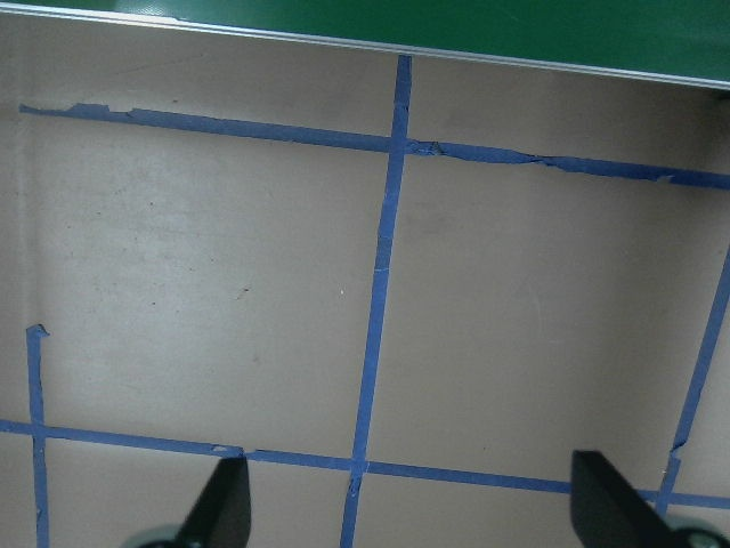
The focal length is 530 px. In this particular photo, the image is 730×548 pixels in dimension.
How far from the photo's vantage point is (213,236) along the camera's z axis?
371 millimetres

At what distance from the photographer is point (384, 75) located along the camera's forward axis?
0.34 meters

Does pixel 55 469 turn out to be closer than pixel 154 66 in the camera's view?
No

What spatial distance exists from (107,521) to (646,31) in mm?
508

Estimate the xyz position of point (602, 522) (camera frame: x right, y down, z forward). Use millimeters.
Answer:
(55, 59, 124)

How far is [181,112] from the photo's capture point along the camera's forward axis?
1.151 ft

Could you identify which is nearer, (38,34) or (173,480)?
(38,34)

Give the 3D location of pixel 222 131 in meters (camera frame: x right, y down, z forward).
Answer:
(-0.098, -0.095, 0.353)

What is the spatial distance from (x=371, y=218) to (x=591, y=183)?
15.1cm

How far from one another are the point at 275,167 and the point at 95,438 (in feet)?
0.84

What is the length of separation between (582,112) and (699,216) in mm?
111

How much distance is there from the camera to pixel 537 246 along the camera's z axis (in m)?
0.37

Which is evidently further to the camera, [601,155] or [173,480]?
[173,480]

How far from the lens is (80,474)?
419 millimetres

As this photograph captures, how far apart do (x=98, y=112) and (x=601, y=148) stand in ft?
1.10

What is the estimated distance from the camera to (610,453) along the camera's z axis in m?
0.41

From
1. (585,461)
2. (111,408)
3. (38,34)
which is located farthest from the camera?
(111,408)

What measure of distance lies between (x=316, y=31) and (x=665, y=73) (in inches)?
7.17

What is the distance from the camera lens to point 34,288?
15.04 inches

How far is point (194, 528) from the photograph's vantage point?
11.1 cm

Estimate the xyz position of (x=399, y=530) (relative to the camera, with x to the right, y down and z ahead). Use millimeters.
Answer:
(24, 208, 426)

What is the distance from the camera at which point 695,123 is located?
0.35 metres

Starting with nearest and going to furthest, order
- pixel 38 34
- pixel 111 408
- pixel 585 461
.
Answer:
pixel 585 461, pixel 38 34, pixel 111 408
